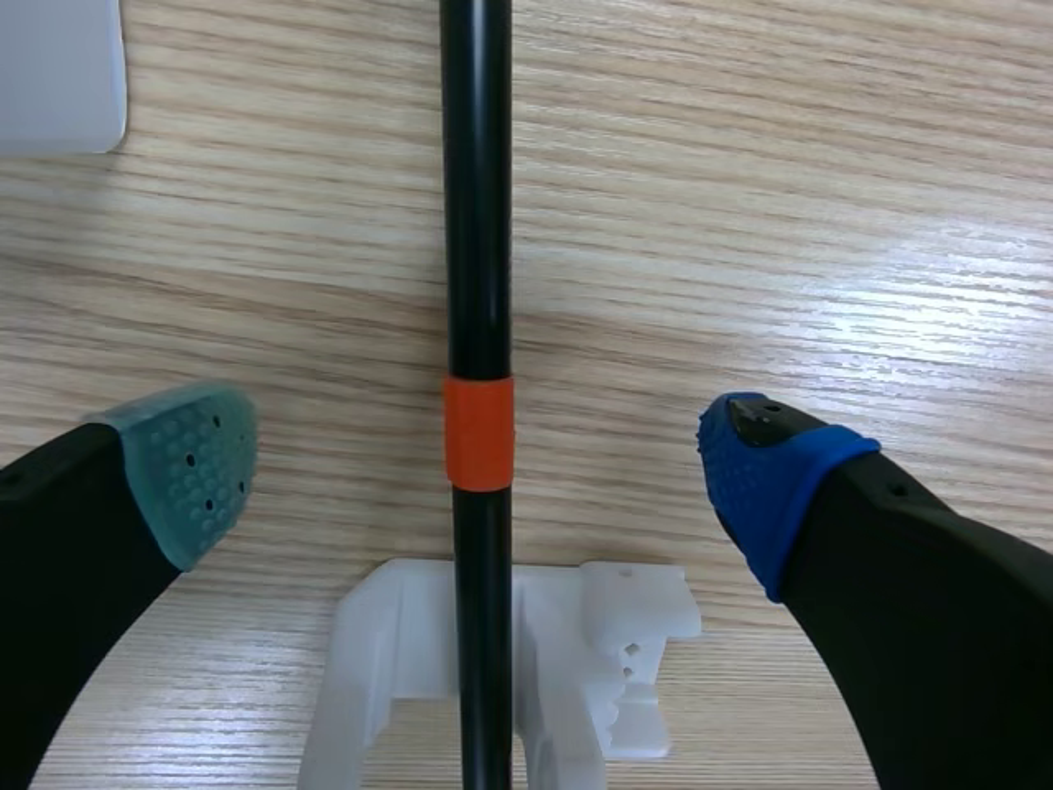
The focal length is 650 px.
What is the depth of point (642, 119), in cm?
12.7
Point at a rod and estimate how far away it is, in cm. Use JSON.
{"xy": [477, 25], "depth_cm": 9.4}
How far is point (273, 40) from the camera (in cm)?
11.5
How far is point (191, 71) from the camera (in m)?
0.116
